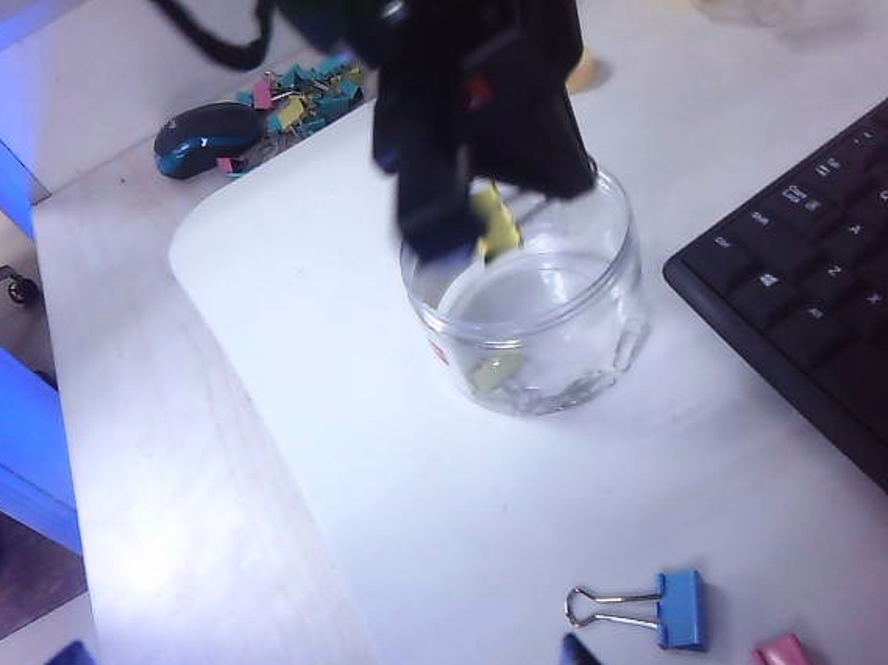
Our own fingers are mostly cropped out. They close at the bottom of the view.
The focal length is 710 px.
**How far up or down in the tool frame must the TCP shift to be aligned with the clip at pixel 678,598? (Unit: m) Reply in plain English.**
Go 0.119m down.

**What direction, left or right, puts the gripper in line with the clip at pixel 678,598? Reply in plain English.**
From what I can see, right.

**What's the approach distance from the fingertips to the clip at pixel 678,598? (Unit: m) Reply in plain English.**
The clip at pixel 678,598: 0.113m.

